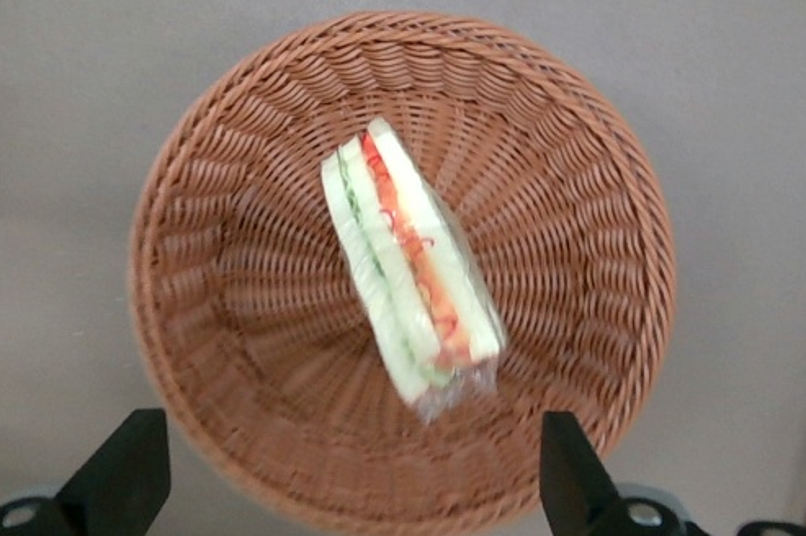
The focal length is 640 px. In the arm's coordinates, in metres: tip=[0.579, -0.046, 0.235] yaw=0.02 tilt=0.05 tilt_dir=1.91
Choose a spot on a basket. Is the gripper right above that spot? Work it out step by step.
Basket: pixel (255, 332)
Where the gripper would land: (382, 300)
Offset right in the picture ≈ -0.083 m
Offset up in the picture ≈ -0.043 m
Picture right, in the arm's axes = (cos(yaw), sin(yaw)) = (cos(0.02), sin(0.02)) = (1.000, 0.020)
Picture up, in the arm's axes = (-sin(yaw), cos(yaw)) = (-0.020, 1.000)
Move = offset right × picture right + offset up × picture up = -0.083 × (1.000, 0.020) + (-0.043) × (-0.020, 1.000) = (-0.082, -0.045) m
New position = tip + move = (0.579, -0.046) + (-0.082, -0.045) = (0.497, -0.091) m
Distance to move = √((-0.082)² + (-0.045)²) = 0.094 m
Lined up (within 0.02 m)? 0.094 ≥ 0.02, so no
